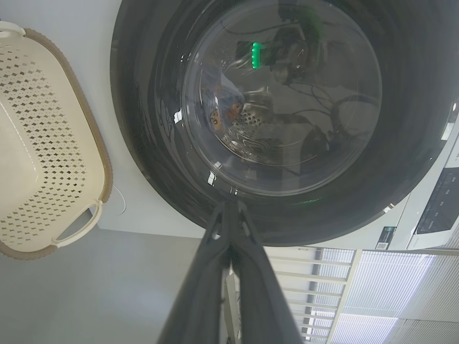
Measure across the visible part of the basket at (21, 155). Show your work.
Physical size ~ 29.6 cm
Endpoints: (21, 27), (21, 259)
Size in the image = 259 - 27 = 232 px
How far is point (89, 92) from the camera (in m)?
0.38
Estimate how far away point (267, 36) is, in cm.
30.8
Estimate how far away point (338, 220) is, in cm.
37.1
